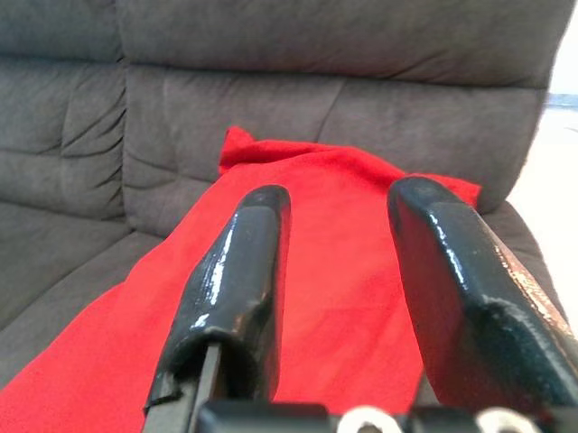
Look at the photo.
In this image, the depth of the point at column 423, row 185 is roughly 3.4 inches.
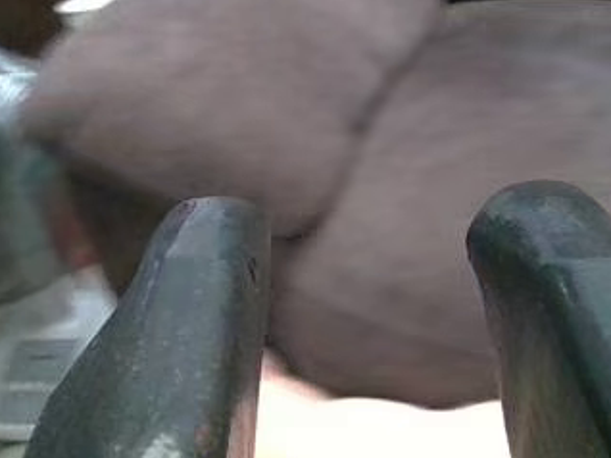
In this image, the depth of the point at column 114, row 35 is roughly 24.4 inches.
